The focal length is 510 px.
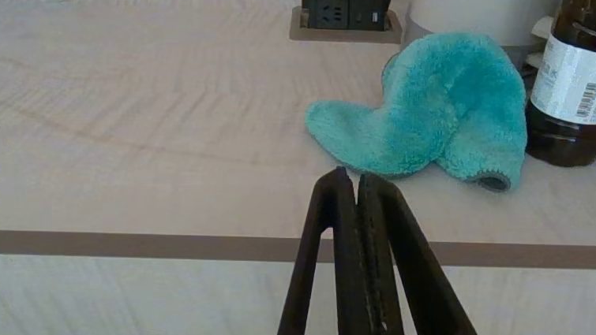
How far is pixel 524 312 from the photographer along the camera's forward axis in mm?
308

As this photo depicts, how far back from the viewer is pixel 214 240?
301 millimetres

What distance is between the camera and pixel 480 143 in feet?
1.126

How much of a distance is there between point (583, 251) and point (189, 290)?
9.32 inches

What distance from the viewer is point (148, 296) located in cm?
31.8

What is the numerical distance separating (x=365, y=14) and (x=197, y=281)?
1.380 feet

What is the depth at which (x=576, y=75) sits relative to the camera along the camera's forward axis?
0.318 metres

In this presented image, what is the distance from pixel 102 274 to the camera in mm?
309

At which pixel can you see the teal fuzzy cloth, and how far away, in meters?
[429, 109], 0.351 meters

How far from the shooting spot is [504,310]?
12.05 inches

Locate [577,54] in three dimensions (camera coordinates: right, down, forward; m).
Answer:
(0.174, -0.070, 0.314)

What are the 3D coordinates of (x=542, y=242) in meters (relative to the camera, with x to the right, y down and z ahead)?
(0.142, 0.043, 0.286)

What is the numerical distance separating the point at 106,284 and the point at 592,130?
0.328 meters

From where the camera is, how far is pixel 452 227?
29.8cm

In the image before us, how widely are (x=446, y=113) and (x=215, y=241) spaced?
0.595 feet
